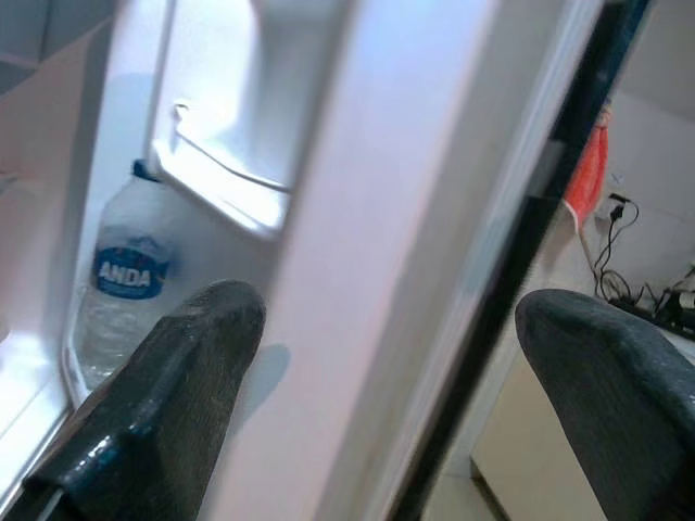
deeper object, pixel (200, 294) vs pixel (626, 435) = Pixel (200, 294).
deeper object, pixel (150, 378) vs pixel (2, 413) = Pixel (2, 413).
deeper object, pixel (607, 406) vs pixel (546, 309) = Pixel (546, 309).
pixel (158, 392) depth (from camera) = 6.0 centimeters.
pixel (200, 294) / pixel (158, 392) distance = 3.0 centimeters.
